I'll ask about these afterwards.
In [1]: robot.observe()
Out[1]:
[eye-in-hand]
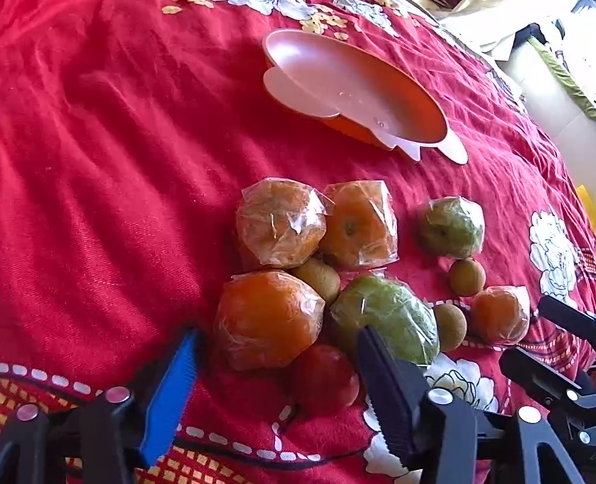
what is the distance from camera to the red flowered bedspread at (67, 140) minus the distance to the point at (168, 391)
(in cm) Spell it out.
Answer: four centimetres
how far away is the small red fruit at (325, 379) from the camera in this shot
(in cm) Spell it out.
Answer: twelve centimetres
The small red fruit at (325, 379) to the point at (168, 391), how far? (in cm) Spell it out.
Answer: six centimetres
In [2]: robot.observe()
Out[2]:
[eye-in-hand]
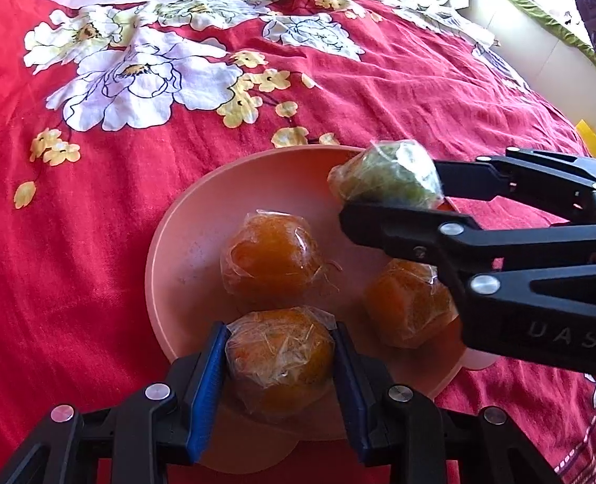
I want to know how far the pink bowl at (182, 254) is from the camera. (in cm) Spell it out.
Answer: thirteen centimetres
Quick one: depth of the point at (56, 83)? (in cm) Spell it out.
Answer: nineteen centimetres
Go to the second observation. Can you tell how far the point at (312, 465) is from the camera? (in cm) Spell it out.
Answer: ten centimetres
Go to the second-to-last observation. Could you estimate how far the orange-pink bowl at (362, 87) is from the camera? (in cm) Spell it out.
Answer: twenty-five centimetres
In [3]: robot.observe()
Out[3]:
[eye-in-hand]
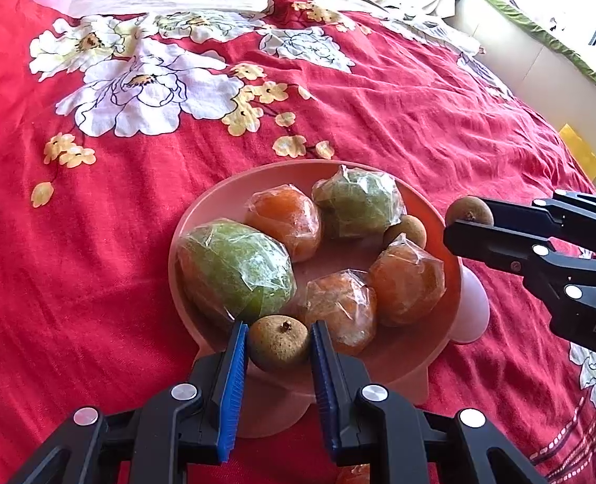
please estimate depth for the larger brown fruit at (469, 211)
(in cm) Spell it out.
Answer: fourteen centimetres
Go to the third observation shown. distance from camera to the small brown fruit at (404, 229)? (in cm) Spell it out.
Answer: seventeen centimetres
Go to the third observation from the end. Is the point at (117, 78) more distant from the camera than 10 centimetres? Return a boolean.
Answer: true
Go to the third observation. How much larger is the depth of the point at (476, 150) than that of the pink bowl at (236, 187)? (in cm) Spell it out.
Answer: eleven centimetres
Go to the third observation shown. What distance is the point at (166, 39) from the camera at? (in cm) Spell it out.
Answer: twenty-seven centimetres
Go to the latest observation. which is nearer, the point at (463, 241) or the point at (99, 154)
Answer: the point at (463, 241)
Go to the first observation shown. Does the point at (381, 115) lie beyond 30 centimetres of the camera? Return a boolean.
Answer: false
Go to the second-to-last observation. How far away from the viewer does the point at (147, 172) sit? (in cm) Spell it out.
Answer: fifteen centimetres
